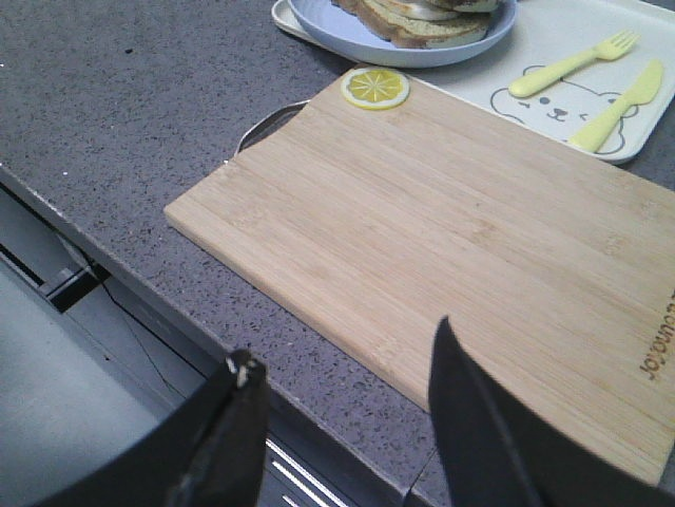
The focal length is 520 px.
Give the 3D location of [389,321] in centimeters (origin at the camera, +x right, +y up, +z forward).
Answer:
(3.3, -4.8, 30.9)

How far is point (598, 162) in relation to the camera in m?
0.391

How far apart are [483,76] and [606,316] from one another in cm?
26.4

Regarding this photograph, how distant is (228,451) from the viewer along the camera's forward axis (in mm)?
77

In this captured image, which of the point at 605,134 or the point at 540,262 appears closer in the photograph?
the point at 540,262

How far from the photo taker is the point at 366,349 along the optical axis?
0.981 feet

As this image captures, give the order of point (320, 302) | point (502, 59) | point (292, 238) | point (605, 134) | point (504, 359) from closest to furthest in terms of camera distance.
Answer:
point (504, 359) < point (320, 302) < point (292, 238) < point (605, 134) < point (502, 59)

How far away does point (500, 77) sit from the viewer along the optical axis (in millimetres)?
482

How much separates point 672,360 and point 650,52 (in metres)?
0.349

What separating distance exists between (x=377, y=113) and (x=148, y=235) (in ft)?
0.670

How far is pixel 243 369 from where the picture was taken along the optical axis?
100mm

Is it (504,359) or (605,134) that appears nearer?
(504,359)

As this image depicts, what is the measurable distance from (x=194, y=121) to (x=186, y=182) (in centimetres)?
7.3

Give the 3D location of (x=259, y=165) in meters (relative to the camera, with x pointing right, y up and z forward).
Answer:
(-0.056, 0.057, 0.391)

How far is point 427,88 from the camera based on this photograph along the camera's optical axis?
451 mm

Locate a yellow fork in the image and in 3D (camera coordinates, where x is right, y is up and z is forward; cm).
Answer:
[575, 63], at (22.0, 16.2, 47.9)

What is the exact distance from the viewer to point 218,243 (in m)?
0.348

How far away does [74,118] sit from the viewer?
0.452m
